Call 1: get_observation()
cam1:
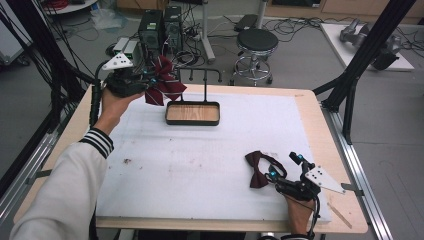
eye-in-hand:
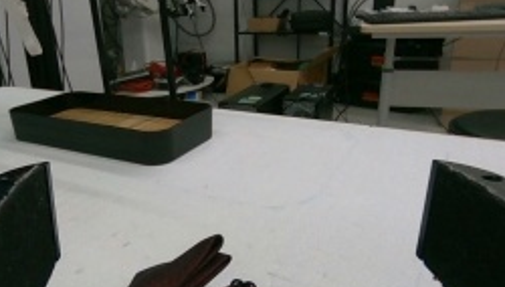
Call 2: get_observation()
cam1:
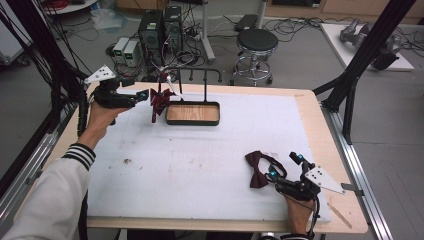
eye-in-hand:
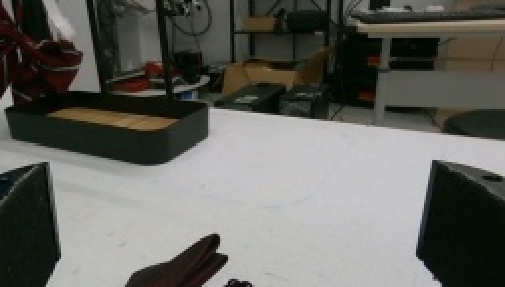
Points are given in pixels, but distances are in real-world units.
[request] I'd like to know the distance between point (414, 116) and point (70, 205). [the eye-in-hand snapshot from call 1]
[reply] 8.9 feet
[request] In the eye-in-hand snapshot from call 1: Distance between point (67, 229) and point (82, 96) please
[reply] 0.9 feet
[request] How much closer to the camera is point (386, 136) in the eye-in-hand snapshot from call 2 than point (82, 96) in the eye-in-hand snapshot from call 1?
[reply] 0.2 feet
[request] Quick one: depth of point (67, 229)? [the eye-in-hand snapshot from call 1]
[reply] 0.8 feet
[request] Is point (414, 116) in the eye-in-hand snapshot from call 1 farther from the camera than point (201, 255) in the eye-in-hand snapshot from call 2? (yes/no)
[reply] yes
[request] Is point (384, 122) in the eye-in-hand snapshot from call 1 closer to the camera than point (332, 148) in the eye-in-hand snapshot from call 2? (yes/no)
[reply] no
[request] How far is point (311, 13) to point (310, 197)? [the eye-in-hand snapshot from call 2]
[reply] 9.4 feet
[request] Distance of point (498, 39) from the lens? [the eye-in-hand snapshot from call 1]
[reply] 7.6 feet
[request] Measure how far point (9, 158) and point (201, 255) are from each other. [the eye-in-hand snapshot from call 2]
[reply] 0.9 feet
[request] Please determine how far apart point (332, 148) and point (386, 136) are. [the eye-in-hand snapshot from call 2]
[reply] 0.2 feet
